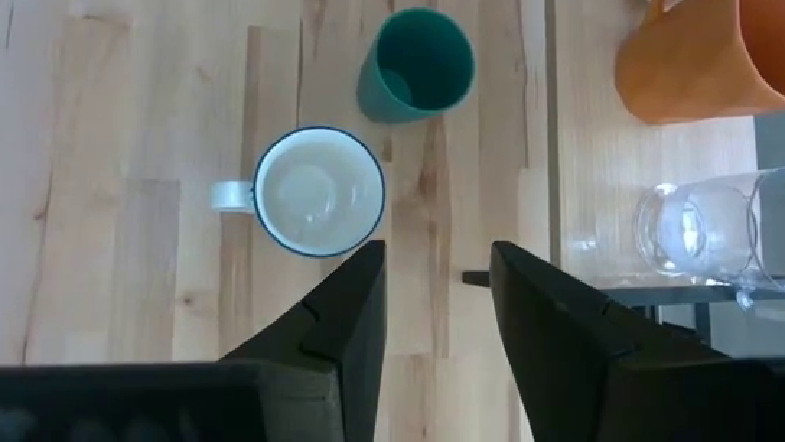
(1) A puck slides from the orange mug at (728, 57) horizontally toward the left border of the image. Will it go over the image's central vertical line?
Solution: yes
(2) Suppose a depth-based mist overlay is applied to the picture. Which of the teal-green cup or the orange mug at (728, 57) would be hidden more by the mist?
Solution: the teal-green cup
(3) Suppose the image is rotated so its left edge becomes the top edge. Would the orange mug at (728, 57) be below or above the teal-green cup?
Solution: below
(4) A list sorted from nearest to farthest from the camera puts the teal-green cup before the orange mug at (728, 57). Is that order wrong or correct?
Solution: wrong
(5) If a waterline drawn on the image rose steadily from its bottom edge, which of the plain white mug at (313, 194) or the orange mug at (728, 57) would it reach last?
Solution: the orange mug
